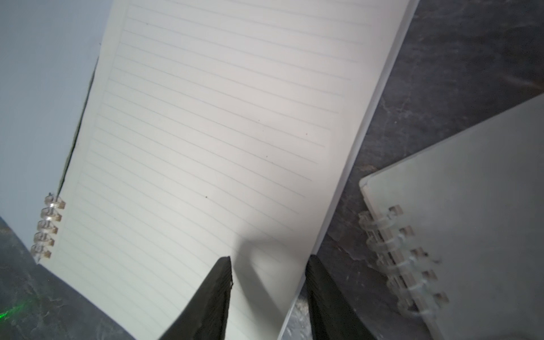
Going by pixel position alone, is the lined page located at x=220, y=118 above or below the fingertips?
above
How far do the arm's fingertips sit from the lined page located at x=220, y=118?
approximately 8.4 centimetres
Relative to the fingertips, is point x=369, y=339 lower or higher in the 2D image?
lower
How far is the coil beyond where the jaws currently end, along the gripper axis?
approximately 5.4 centimetres
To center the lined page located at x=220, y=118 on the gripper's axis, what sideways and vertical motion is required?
left 2.9 centimetres, then up 6.0 centimetres
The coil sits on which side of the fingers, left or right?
left
